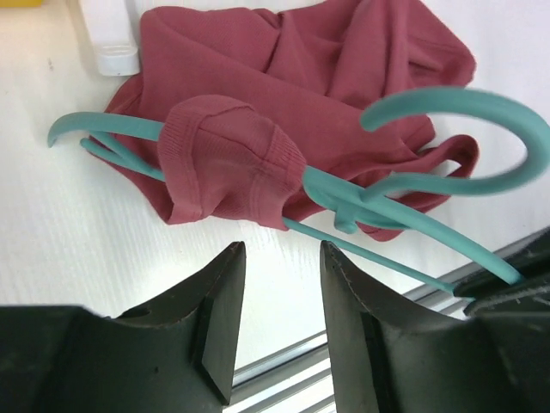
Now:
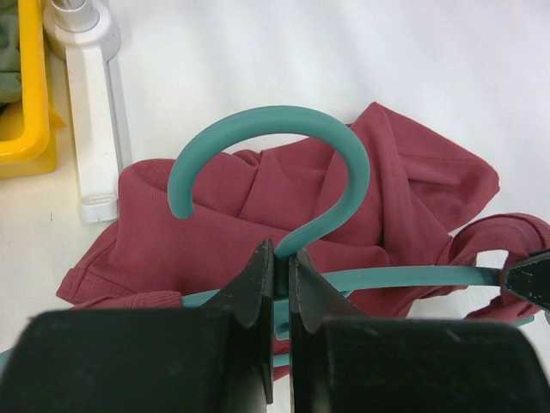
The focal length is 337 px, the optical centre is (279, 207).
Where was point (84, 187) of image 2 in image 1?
[95, 32]
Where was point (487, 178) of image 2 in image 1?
[466, 67]
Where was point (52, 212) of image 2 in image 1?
[52, 60]
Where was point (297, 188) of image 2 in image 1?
[313, 59]
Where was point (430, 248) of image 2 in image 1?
[412, 126]
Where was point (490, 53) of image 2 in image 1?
out of view
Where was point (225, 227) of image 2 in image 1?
[258, 92]
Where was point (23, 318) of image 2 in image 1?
[47, 174]
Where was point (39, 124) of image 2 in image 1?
out of view
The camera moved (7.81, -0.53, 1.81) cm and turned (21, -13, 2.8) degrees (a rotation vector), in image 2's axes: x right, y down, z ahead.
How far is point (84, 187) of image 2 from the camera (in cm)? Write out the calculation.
Match in image 1: (95, 32)
Lens distortion: small
With the camera's turn undone = (95, 32) rotated by (-21, 13, -2.8) degrees = (194, 183)
Shift in x = 194 − 84 = 110 px
Pixels from centre = 194 − 279 = -85 px
Depth = (focal length × move right − pixels from centre × move ahead) / shift = (337 × 7.81 − (-85) × 1.81) / 110 = (2631.97 − (-153.85)) / 110 = 2785.82 / 110 = 25.3 cm
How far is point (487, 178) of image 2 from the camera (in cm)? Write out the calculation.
Match in image 1: (466, 67)
Lens distortion: small
With the camera's turn undone = (466, 67) rotated by (-21, 13, -2.8) degrees = (553, 176)
Shift in x = 553 − 487 = 66 px
Pixels from centre = 553 − 279 = 274 px
Depth = (focal length × move right − pixels from centre × move ahead) / shift = (337 × 7.81 − 274 × 1.81) / 66 = (2631.97 − 495.94) / 66 = 2136.03 / 66 = 32.4 cm
